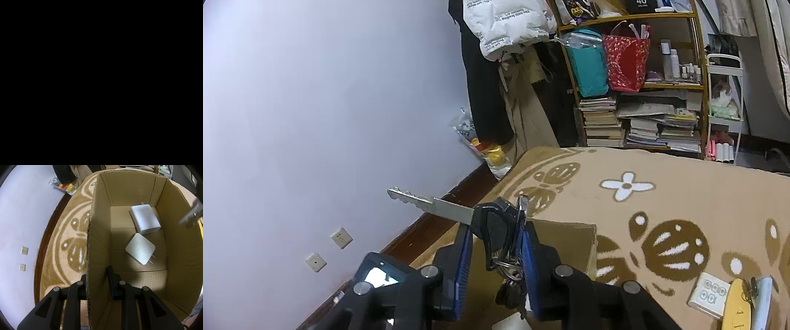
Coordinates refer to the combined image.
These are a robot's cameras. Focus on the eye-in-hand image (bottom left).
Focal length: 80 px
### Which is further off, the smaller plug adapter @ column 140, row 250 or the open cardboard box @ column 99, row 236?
The smaller plug adapter

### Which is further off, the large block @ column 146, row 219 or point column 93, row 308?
The large block @ column 146, row 219

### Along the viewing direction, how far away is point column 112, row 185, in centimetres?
12.1 cm

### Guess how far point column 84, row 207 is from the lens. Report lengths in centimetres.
23.9 cm

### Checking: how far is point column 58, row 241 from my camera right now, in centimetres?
23.7 cm

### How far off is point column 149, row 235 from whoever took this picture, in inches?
5.9 in

